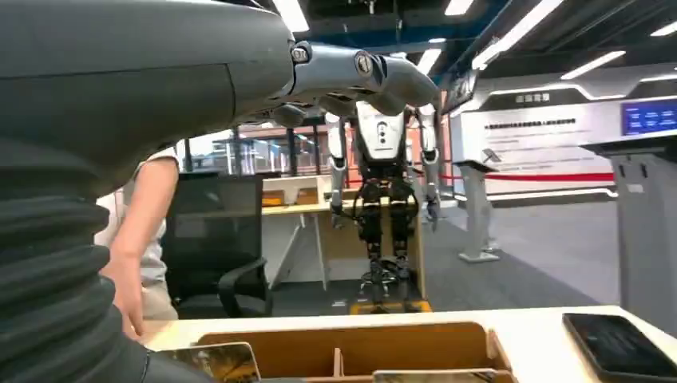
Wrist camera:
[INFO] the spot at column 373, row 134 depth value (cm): 196.8
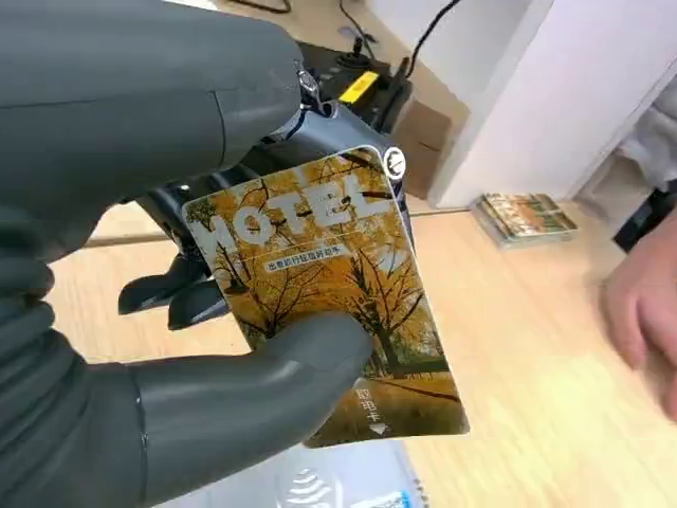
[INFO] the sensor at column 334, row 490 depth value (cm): 19.4
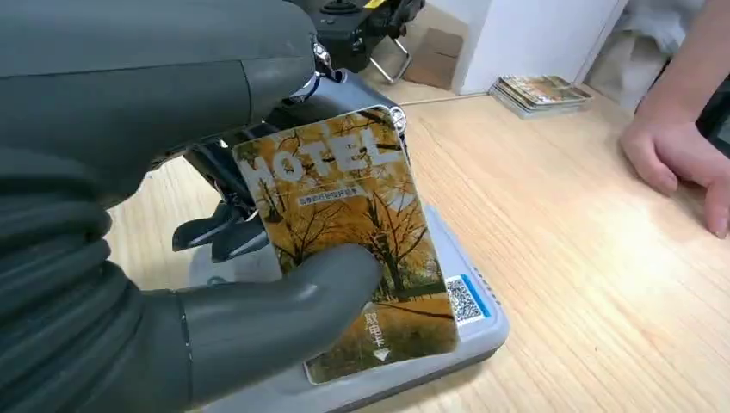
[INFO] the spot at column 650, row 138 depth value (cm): 33.5
